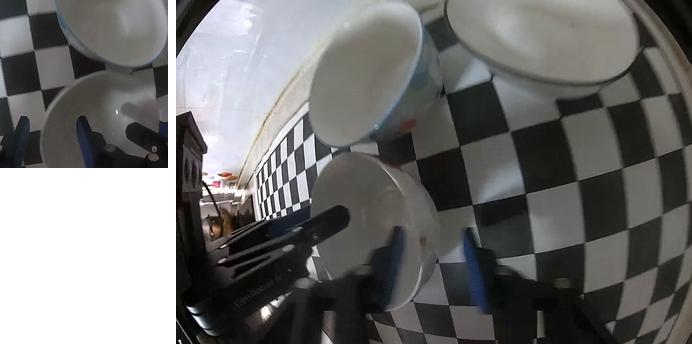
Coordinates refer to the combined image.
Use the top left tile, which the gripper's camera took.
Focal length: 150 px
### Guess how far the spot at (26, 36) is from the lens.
16.1 centimetres

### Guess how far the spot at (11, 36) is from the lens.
15.6 centimetres

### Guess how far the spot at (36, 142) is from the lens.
16.7 centimetres

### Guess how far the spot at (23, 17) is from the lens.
15.9 centimetres

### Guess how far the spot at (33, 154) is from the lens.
16.6 centimetres

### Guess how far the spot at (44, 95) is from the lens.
16.9 centimetres

